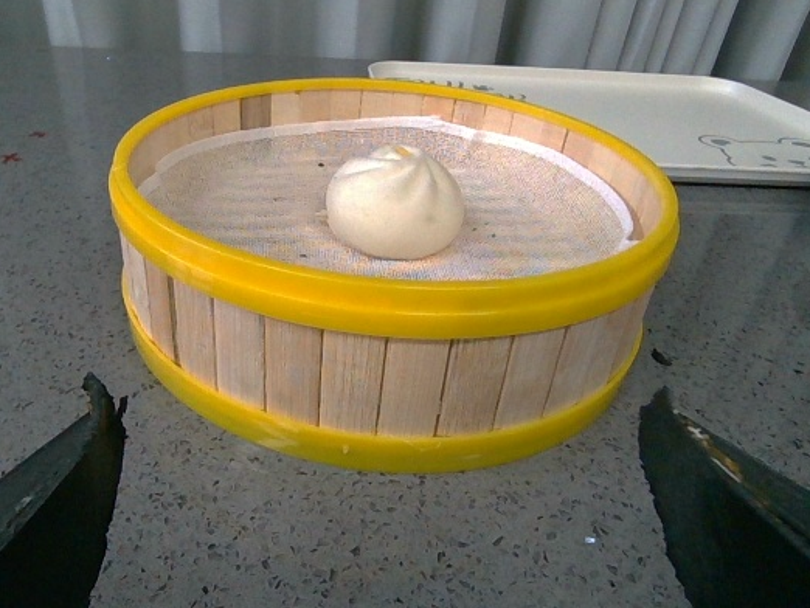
In this image, the steamer near (391, 363) sits on the gripper's right.
The along-axis distance from the fingertips to the steamer near (391, 363) works out to 6.0 centimetres.
